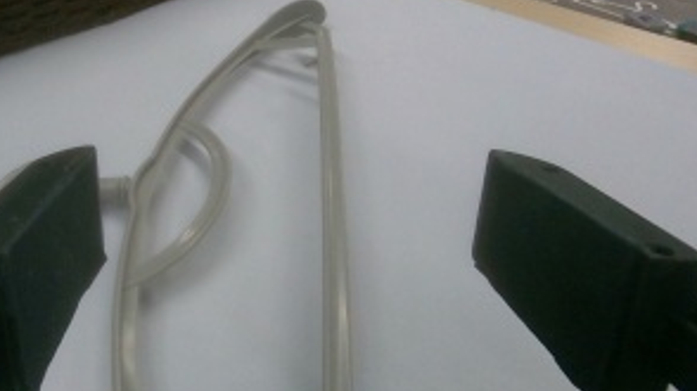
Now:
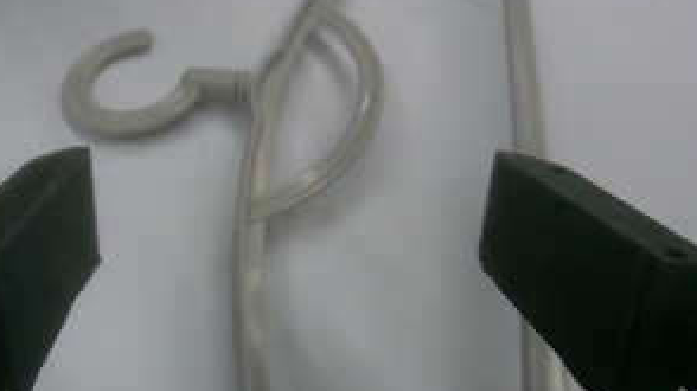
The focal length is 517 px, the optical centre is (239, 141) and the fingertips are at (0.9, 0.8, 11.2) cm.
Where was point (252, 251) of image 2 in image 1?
[129, 308]
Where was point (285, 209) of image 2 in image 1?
[160, 271]
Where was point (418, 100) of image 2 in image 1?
[265, 182]
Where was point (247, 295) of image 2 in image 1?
[125, 339]
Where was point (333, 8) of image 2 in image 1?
[198, 122]
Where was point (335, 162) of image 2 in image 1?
[203, 221]
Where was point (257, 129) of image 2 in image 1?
[134, 217]
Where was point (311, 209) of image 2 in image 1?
[182, 274]
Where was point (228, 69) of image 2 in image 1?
[113, 177]
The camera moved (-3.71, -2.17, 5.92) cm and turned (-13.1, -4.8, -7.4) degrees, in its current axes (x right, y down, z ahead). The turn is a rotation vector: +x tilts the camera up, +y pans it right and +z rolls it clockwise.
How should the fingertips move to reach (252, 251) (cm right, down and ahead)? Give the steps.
Match in image 1: (129, 308)
Lens distortion: small
Corrected for the turn = (129, 308) rotated by (13.1, 4.8, 7.4) degrees = (165, 171)
Disparity in x = 165 - 252 = -87 px
Pixels from centre = 165 - 239 = -74 px
Depth = (focal length * move right - pixels from centre * move ahead) / disparity = (517 * (-3.71) - (-74) * 5.92) / (-87) = (-1918.07 - (-438.08)) / (-87) = -1479.99 / (-87) = 17.0 cm
Right of the camera = (x - centre x) * depth / focal length = (252 - 239) * 17.0 / 517 = 0.4 cm
Down from the camera = (y - centre y) * depth / focal length = (251 - 141) * 17.0 / 517 = 3.6 cm
From the fingertips = (right, down, depth) - fingertips = (0.4, 3.6, 17.0) - (0.9, 0.8, 11.2) = (-0.5, 2.8, 5.8) cm
If I closed now, would that point be between the fingertips? no
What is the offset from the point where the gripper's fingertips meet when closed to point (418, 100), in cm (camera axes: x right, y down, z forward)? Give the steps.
Match in image 1: (265, 182)
Lens distortion: small
Corrected for the turn = (265, 182) rotated by (13.1, 4.8, 7.4) degrees = (311, 69)
Disparity in x = 311 - 418 = -107 px
Pixels from centre = 311 - 239 = 72 px
Depth = (focal length * move right - pixels from centre * move ahead) / disparity = (517 * (-3.71) - 72 * 5.92) / (-107) = (-1918.07 - 426.24) / (-107) = -2344.31 / (-107) = 21.9 cm
Right of the camera = (x - centre x) * depth / focal length = (418 - 239) * 21.9 / 517 = 7.6 cm
Down from the camera = (y - centre y) * depth / focal length = (100 - 141) * 21.9 / 517 = -1.7 cm
From the fingertips = (right, down, depth) - fingertips = (7.6, -1.7, 21.9) - (0.9, 0.8, 11.2) = (6.7, -2.5, 10.7) cm
If I closed now, would that point be between the fingertips? no
